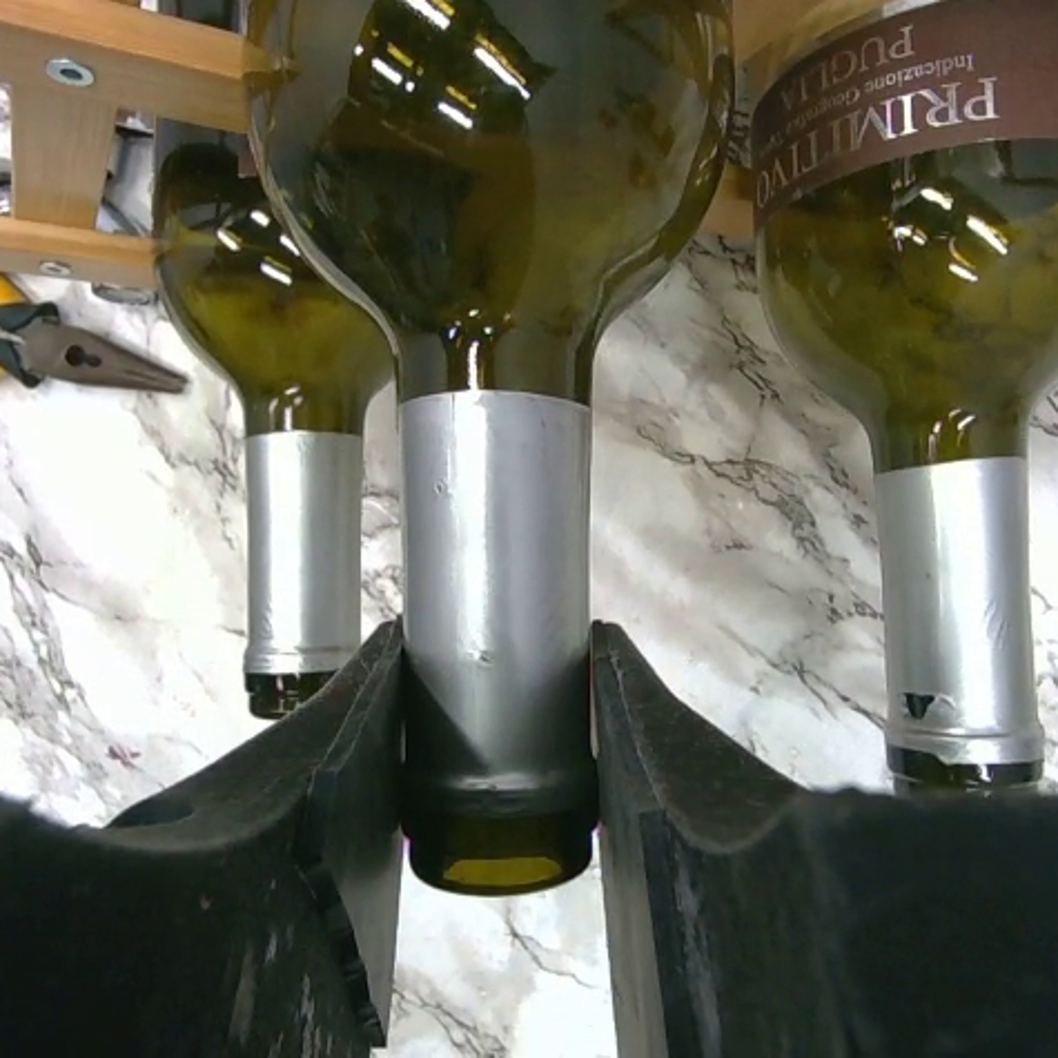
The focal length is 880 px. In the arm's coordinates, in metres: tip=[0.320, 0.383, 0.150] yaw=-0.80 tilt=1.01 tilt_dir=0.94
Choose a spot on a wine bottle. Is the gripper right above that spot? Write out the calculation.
Wine bottle: pixel (486, 157)
Where the gripper would land: (511, 644)
Offset right in the image ≈ 0.012 m, after correcting for the viewing angle (in raw pixels, the point is left of the landing spot)
Offset up in the image ≈ 0.062 m
Image right, in the arm's axes = (cos(yaw), sin(yaw)) = (cos(-0.80), sin(-0.80)) = (0.697, -0.717)
Image up, in the arm's axes = (-sin(yaw), cos(yaw)) = (0.717, 0.697)
Move = offset right * image right + offset up * image up = 0.012 * (0.697, -0.717) + 0.062 * (0.717, 0.697) = (0.053, 0.035) m
New position = tip + move = (0.320, 0.383) + (0.053, 0.035) = (0.373, 0.418) m
Length of the move = sqrt(0.053^2 + 0.035^2) = 0.064 m
Lined up (within 0.02 m)? 0.064 >= 0.02, so no
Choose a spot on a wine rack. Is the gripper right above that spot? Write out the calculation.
Wine rack: pixel (81, 54)
Where the gripper would land: (511, 644)
Offset right in the image ≈ -0.065 m
Offset up in the image ≈ 0.101 m
Image right, in the arm's axes = (cos(yaw), sin(yaw)) = (cos(-0.80), sin(-0.80)) = (0.697, -0.717)
Image up, in the arm's axes = (-sin(yaw), cos(yaw)) = (0.717, 0.697)
Move = offset right * image right + offset up * image up = -0.065 * (0.697, -0.717) + 0.101 * (0.717, 0.697) = (0.027, 0.117) m
New position = tip + move = (0.320, 0.383) + (0.027, 0.117) = (0.347, 0.500) m
Length of the move = sqrt(0.027^2 + 0.117^2) = 0.120 m
Lined up (within 0.02 m)? 0.120 >= 0.02, so no
